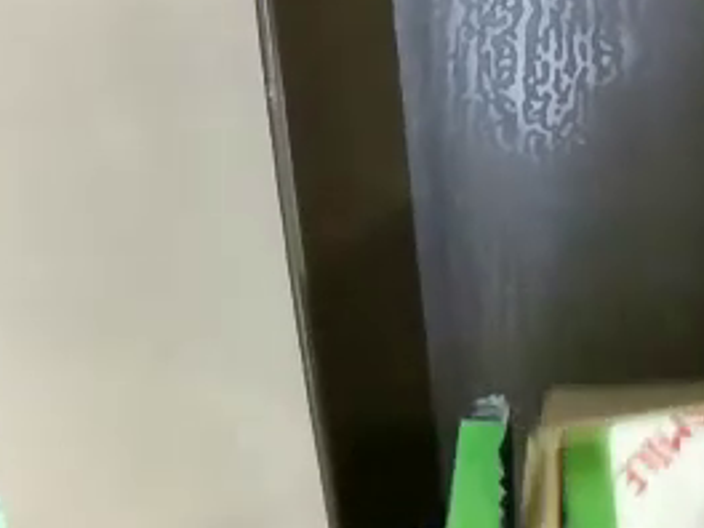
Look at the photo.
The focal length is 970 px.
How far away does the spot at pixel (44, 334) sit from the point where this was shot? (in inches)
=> approx. 19.6 in
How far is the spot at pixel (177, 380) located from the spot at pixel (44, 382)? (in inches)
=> approx. 3.3 in
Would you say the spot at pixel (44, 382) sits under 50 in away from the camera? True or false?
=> true
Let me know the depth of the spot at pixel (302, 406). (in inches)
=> approx. 18.2 in
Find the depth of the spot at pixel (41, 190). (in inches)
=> approx. 18.5 in
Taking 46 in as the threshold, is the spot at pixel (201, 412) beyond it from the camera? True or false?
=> false
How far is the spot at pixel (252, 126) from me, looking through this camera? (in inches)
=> approx. 16.9 in
